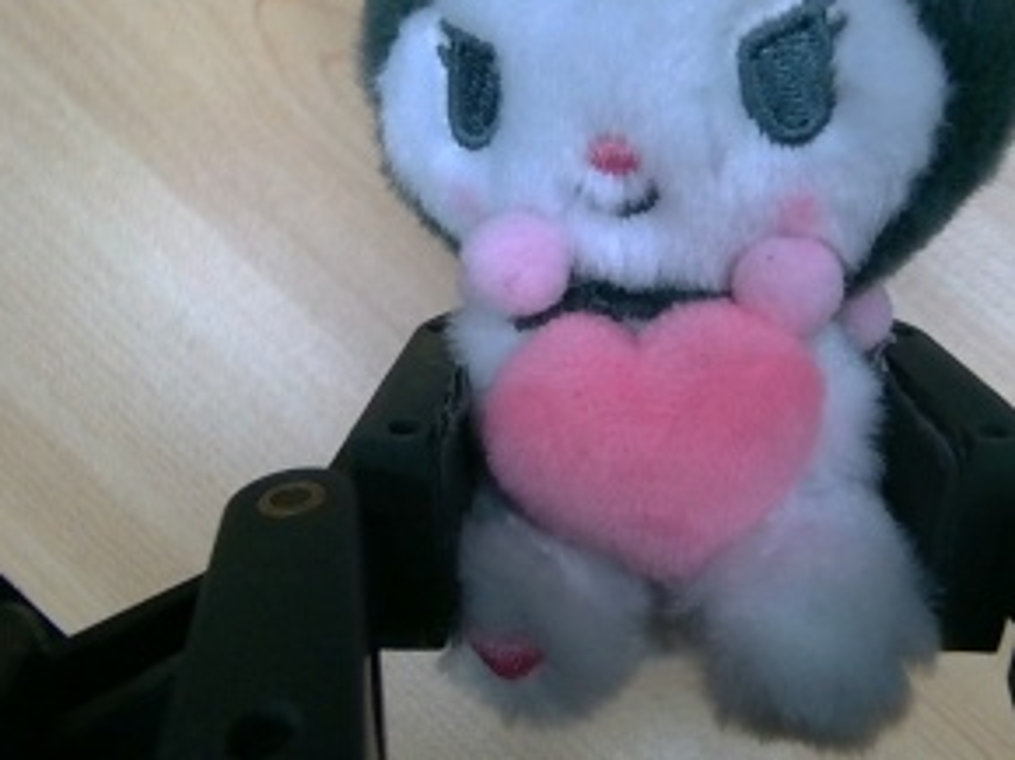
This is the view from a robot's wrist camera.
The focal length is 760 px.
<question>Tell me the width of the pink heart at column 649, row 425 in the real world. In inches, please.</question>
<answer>Approx. 1.2 in</answer>
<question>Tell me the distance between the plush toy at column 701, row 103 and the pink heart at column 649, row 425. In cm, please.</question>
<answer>Approx. 3.1 cm</answer>
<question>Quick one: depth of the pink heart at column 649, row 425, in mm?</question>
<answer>Approx. 74 mm</answer>
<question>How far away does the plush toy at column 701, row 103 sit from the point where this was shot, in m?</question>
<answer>Approx. 0.073 m</answer>
